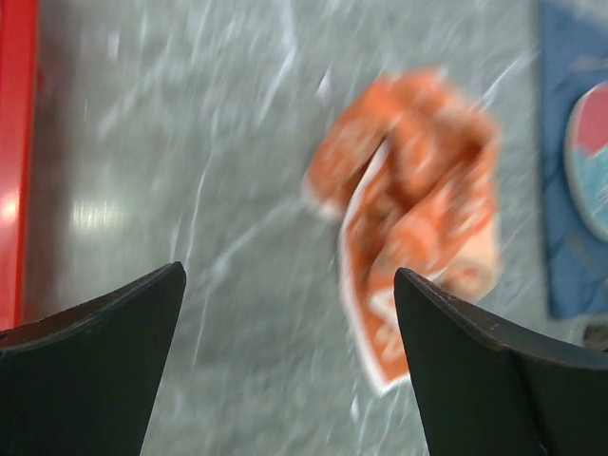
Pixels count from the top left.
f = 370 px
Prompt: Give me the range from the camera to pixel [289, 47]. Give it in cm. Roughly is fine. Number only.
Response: 33

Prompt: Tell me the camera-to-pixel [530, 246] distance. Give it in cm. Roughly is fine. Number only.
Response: 46

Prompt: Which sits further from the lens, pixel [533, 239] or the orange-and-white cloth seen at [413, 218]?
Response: pixel [533, 239]

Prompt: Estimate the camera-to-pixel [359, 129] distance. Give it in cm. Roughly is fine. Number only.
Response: 27

